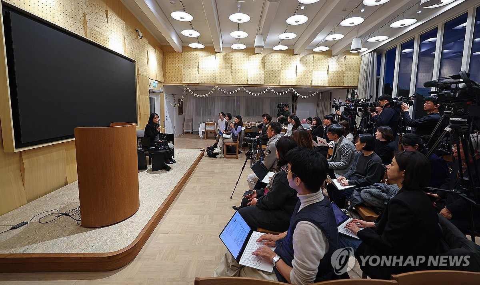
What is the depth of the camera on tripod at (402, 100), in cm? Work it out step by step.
Edges: (390, 102), (413, 100)
Real span ≈ 35.0 cm
Apparent span = √((413 - 390)² + (102 - 100)²) = 23 px
Focal length ≈ 230 px
Depth = focal length · real span / apparent span = 230 · 35.0 / 23 = 350.0 cm
